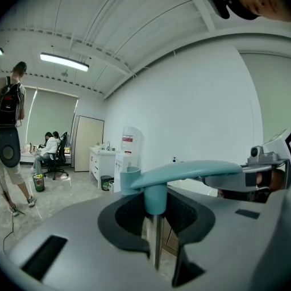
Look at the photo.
Q1. Along the viewing direction, how far away is the point at [116, 79], in metres? Return JSON.
A1. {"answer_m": 2.25}

Q2. Is the point at [81, 166] in front of the point at [159, 93], as seen from the camera? Return JSON.
A2. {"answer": false}

Q3. How far into the scene is the point at [174, 103], counting from the camera, in metres? Return JSON.
A3. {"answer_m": 1.07}

